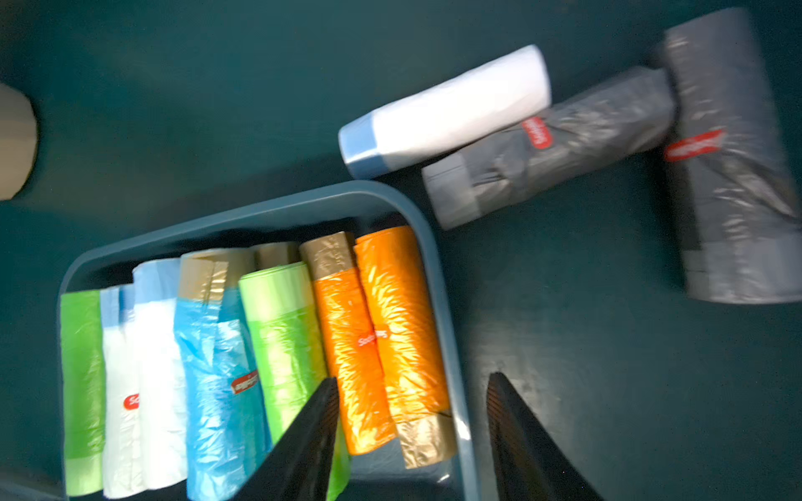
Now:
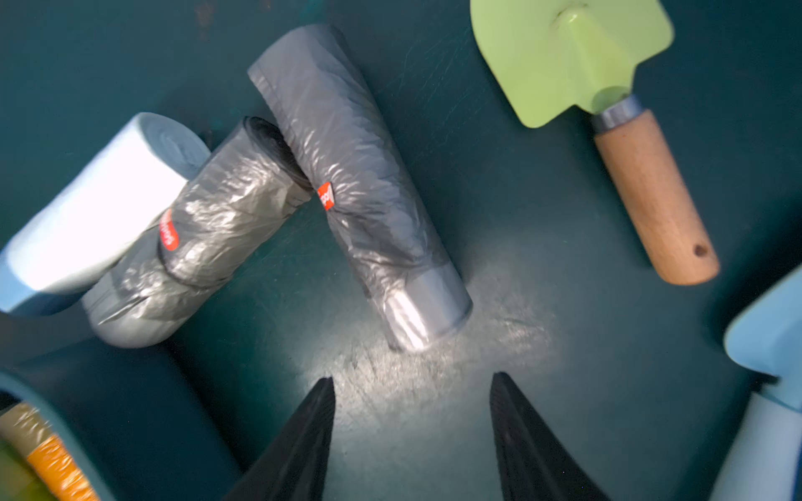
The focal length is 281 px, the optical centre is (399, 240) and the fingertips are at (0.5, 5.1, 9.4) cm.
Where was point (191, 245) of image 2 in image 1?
[557, 149]
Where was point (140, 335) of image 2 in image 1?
[459, 213]
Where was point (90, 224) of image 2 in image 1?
[455, 114]
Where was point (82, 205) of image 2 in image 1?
[458, 97]
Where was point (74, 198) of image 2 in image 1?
[451, 91]
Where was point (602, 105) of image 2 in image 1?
out of view
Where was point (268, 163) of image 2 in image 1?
[668, 101]
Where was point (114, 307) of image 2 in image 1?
[459, 180]
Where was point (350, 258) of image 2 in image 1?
[713, 200]
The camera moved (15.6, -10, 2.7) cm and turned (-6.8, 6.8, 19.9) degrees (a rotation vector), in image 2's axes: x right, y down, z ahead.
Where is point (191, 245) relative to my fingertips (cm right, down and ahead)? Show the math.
Match in image 1: (557, 149)
Lens distortion: small
Without the rotation = (557, 149) rotated by (6.8, -6.8, -19.9) degrees = (478, 73)
Parallax in x = 478 - 191 = 287 px
Pixels from centre = 478 - 399 = 79 px
Depth = (focal length · move right - pixels from centre · move ahead) / parallax = (281 · 15.6 - 79 · 2.7) / 287 = (4383.6 - 213.3) / 287 = 4170.3 / 287 = 14.5 cm
Right of the camera = (x - centre x) · depth / focal length = (191 - 399) · 14.5 / 281 = -10.7 cm
Down from the camera = (y - centre y) · depth / focal length = (245 - 240) · 14.5 / 281 = 0.3 cm
Offset = (right, down, depth) - fingertips = (-10.7, 0.3, 14.5) - (0.5, 5.1, 9.4) = (-11.2, -4.8, 5.1) cm
Between the fingers? no
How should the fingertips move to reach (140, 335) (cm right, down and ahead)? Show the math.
Match in image 1: (459, 213)
Lens distortion: small
Without the rotation = (459, 213) rotated by (6.8, -6.8, -19.9) degrees = (408, 167)
Parallax in x = 408 - 140 = 268 px
Pixels from centre = 408 - 399 = 9 px
Depth = (focal length · move right - pixels from centre · move ahead) / parallax = (281 · 15.6 - 9 · 2.7) / 268 = (4383.6 - 24.3) / 268 = 4359.3 / 268 = 16.3 cm
Right of the camera ≈ -15.0 cm
Down from the camera ≈ 5.2 cm
Offset = (right, down, depth) - fingertips = (-15.0, 5.2, 16.3) - (0.5, 5.1, 9.4) = (-15.5, 0.1, 6.9) cm
Between the fingers? no
